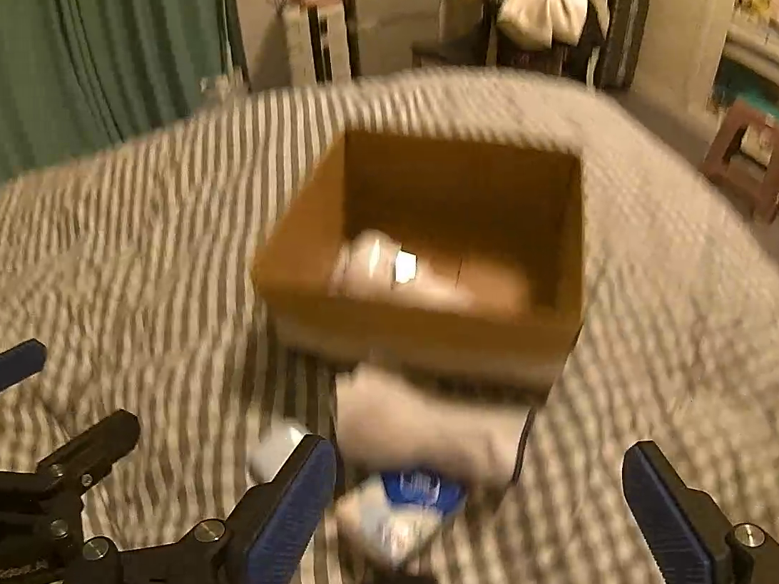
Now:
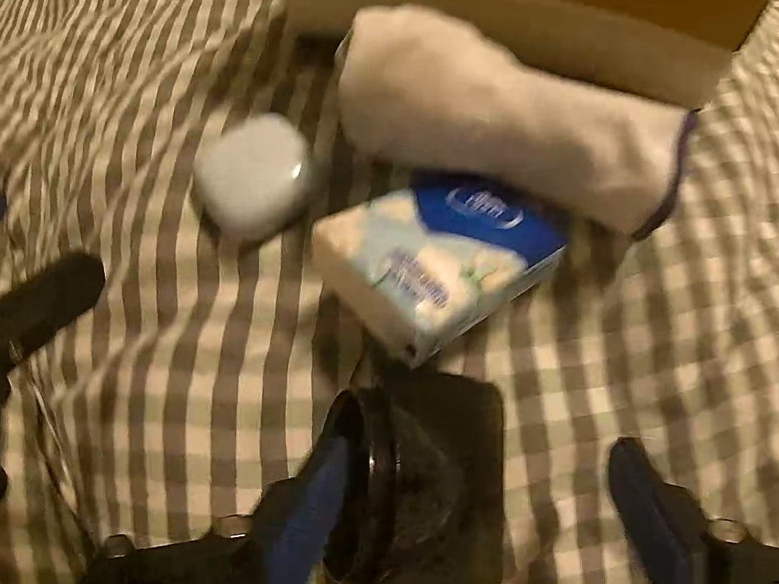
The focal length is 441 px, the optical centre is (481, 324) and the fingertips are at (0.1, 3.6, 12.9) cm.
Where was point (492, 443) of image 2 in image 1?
out of view
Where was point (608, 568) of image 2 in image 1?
out of view
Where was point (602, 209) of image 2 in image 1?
[482, 480]
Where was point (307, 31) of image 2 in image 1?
[291, 345]
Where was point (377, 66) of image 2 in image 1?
[355, 425]
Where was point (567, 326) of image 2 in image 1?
[475, 536]
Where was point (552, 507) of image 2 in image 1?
out of view
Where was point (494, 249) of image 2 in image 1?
[427, 513]
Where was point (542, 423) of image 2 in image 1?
out of view
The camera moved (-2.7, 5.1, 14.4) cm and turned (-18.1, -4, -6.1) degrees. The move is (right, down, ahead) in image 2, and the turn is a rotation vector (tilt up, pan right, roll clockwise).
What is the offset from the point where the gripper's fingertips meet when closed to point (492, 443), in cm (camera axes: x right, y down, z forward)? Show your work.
Same point in image 1: out of view, so can't triangulate
Depth by eye ≈ 12.3 cm
Right of the camera = (x − centre x) × depth ÷ focal length = (492 − 481) × 12.3 ÷ 441 = 0.3 cm
Down from the camera = (y − centre y) × depth ÷ focal length = (443 − 324) × 12.3 ÷ 441 = 3.3 cm
Offset = (right, down, depth) − fingertips = (0.3, 3.3, 12.3) − (0.1, 3.6, 12.9) = (0.2, -0.3, -0.6) cm
Is that point where the fingertips would close? yes
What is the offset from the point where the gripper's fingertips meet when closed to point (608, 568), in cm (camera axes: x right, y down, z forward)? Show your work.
Same point in image 1: out of view, so can't triangulate
Depth by eye ≈ 13.4 cm
Right of the camera ≈ 4.5 cm
Down from the camera ≈ 8.6 cm
Offset = (right, down, depth) − fingertips = (4.5, 8.6, 13.4) − (0.1, 3.6, 12.9) = (4.4, 5.0, 0.5) cm
Is that point where the fingertips would close? no
